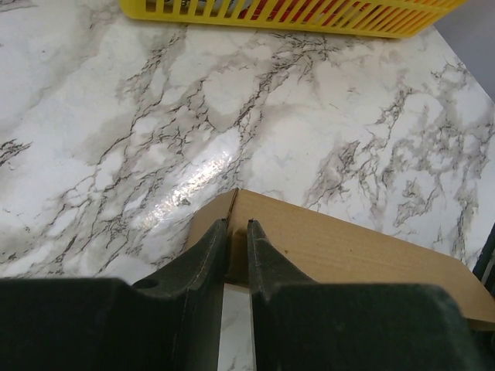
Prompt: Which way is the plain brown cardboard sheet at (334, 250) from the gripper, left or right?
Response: right

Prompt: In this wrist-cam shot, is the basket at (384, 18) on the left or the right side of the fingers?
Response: right

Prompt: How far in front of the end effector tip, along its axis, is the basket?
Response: 30.1 cm

